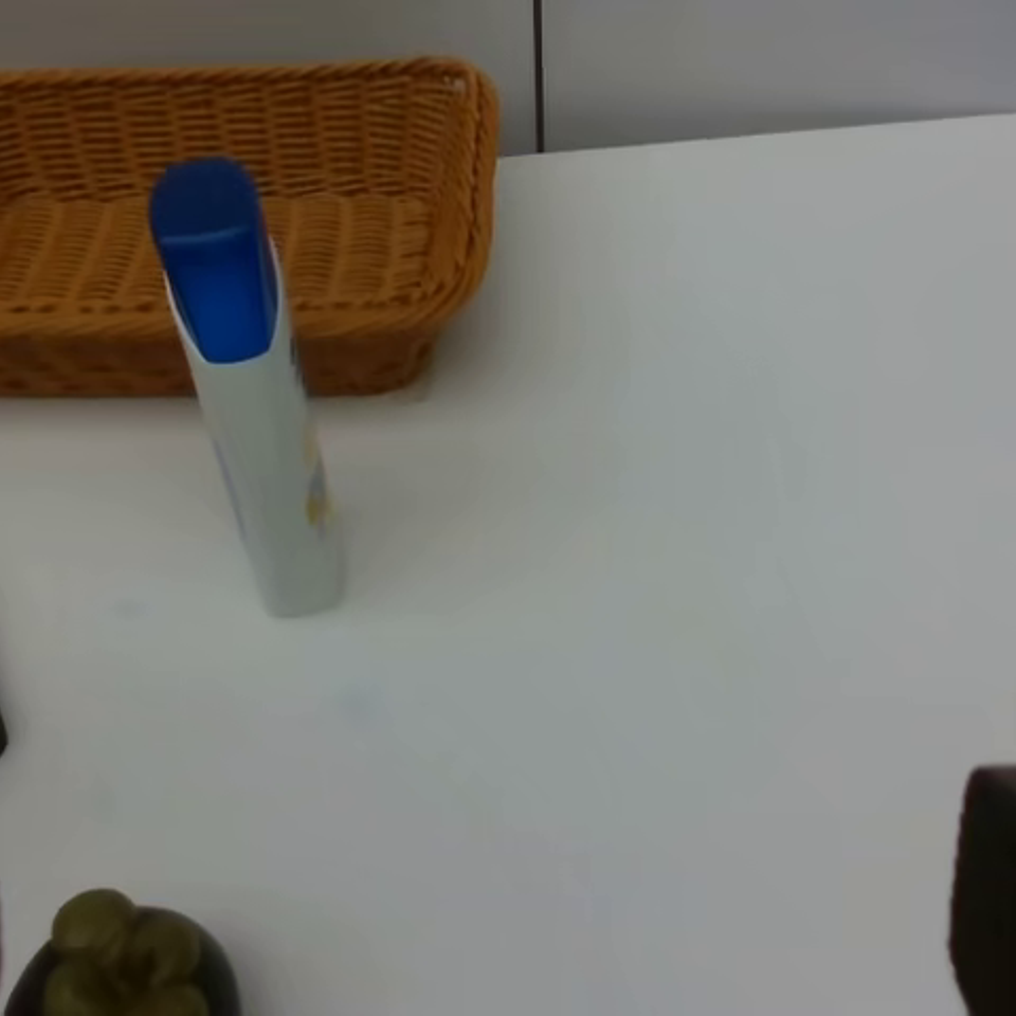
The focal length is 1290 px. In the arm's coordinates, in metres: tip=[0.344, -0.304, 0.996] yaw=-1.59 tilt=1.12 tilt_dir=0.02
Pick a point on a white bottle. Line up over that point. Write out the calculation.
White bottle: pixel (221, 269)
Spot straight below the gripper: below the image
Gap right in the image ≈ -0.064 m
Gap up in the image ≈ 0.231 m
Image right, in the arm's axes = (cos(yaw), sin(yaw)) = (cos(-1.59), sin(-1.59)) = (-0.019, -1.000)
Image up, in the arm's axes = (-sin(yaw), cos(yaw)) = (1.000, -0.019)
Move = gap right × image right + gap up × image up = -0.064 × (-0.019, -1.000) + 0.231 × (1.000, -0.019) = (0.232, 0.060) m
Target = tip + move = (0.344, -0.304) + (0.232, 0.060) = (0.576, -0.244) m
Length of the move = √(0.232² + 0.060²) = 0.240 m
Lined up to begin with (within 0.02 m)? 0.240 ≥ 0.02, so no
